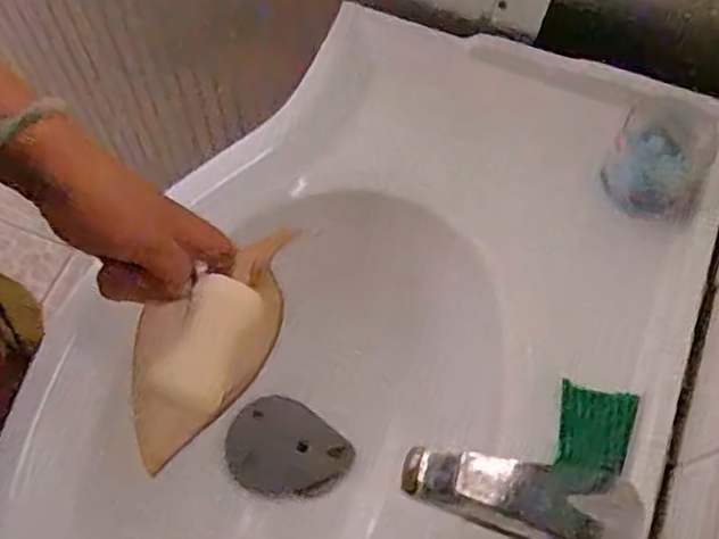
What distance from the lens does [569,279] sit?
0.694 metres

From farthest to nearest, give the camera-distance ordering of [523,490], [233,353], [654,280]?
[654,280], [233,353], [523,490]

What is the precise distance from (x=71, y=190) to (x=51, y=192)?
1.3 centimetres

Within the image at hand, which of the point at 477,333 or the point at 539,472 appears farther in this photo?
the point at 477,333

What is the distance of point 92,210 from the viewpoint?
0.462m

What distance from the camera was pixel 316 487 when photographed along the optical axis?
0.717 meters

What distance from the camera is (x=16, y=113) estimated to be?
0.438 meters

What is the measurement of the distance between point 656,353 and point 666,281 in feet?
0.205

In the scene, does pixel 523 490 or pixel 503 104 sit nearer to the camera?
pixel 523 490

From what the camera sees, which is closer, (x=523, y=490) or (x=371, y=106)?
(x=523, y=490)

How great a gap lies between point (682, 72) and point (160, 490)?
1.935 feet

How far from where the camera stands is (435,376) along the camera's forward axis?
728mm

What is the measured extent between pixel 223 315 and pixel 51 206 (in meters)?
0.128

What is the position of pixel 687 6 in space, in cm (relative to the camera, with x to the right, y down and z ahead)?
(28.6, -23.0, 66.8)

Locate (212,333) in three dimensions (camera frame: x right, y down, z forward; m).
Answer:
(-0.098, 0.043, 0.511)

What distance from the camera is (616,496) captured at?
0.435 m

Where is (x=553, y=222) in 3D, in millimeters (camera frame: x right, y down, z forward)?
(176, -43, 697)

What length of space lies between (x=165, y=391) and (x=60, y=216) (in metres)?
0.127

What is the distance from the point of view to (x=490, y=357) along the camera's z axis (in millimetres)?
714

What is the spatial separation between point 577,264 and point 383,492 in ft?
0.904

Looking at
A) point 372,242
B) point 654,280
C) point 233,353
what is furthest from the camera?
point 372,242

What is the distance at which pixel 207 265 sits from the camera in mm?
520

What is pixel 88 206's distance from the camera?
461 mm
